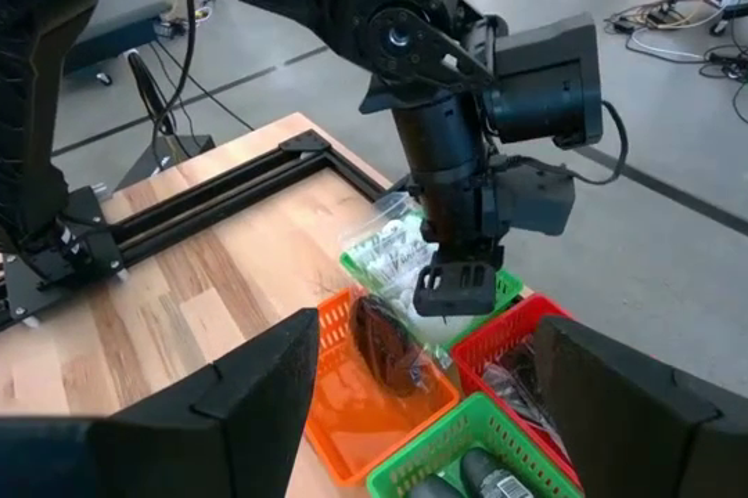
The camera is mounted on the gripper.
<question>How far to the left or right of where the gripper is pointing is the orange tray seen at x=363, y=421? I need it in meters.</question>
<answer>0.029 m to the left</answer>
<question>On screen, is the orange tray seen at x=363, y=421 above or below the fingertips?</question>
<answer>below</answer>
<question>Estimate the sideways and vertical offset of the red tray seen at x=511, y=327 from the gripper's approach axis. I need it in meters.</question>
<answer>0.103 m to the right and 0.149 m down</answer>
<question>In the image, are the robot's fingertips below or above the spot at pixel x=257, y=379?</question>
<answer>above</answer>
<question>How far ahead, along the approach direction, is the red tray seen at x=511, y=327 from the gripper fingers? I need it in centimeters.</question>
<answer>25.4 cm</answer>
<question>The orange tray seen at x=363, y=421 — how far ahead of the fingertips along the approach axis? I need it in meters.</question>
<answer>0.224 m</answer>
